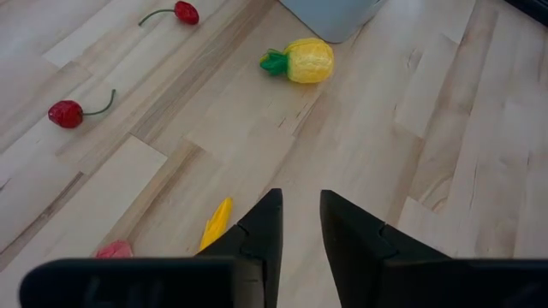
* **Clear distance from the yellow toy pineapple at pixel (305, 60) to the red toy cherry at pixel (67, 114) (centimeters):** 14.8
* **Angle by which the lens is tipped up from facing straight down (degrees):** 24
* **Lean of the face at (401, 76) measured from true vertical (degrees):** 90
